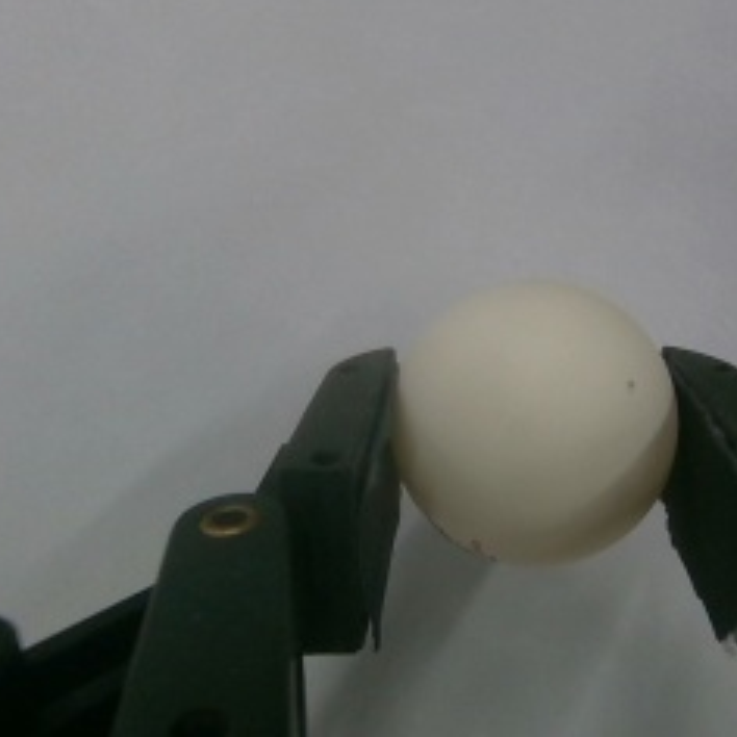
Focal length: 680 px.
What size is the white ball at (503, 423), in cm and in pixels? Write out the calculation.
Physical size ~ 3.3 cm
Edges: (395, 423), (676, 423)
Apparent size = 676 - 395 = 281 px
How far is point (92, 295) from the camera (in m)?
0.15
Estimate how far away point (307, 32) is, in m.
0.22
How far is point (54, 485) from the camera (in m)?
0.12
